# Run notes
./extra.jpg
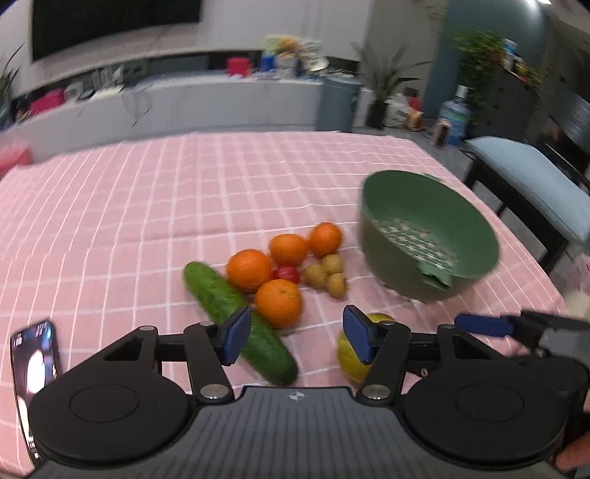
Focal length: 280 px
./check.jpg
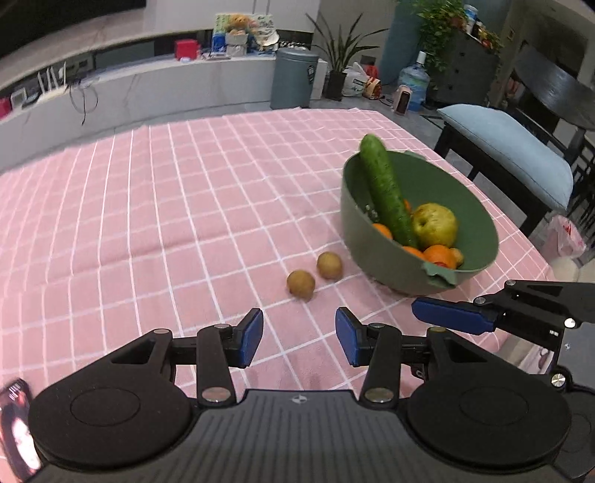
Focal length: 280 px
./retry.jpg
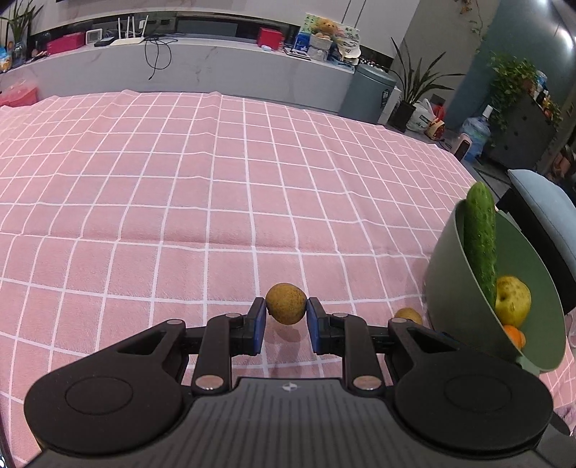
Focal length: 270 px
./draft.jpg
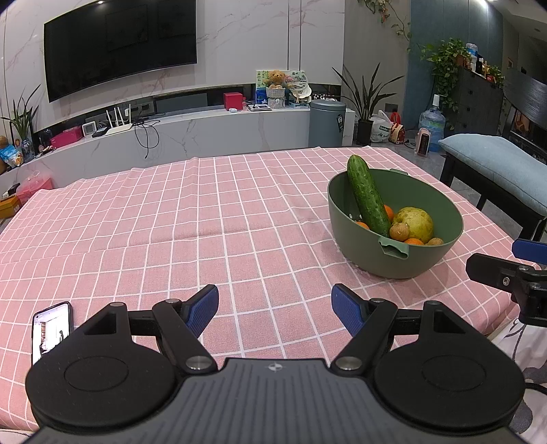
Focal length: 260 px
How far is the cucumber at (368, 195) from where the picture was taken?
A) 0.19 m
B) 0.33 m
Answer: B)
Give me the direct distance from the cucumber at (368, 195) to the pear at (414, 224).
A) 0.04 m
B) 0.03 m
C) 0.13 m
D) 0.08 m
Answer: D)
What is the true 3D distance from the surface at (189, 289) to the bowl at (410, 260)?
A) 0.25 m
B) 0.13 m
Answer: A)
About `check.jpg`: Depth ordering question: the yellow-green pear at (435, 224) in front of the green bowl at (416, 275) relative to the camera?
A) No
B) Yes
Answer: A)
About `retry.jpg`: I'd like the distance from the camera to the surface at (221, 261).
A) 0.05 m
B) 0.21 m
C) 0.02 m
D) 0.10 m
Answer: B)
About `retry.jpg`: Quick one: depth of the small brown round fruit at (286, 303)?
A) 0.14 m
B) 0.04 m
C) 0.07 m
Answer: A)
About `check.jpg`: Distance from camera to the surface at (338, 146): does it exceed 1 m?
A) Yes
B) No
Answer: B)
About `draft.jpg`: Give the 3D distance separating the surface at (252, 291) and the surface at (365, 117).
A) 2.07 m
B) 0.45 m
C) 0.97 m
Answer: A)
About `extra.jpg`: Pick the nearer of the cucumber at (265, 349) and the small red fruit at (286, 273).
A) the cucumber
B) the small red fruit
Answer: A)
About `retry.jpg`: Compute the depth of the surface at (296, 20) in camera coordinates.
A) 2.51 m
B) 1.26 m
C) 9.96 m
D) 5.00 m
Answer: B)
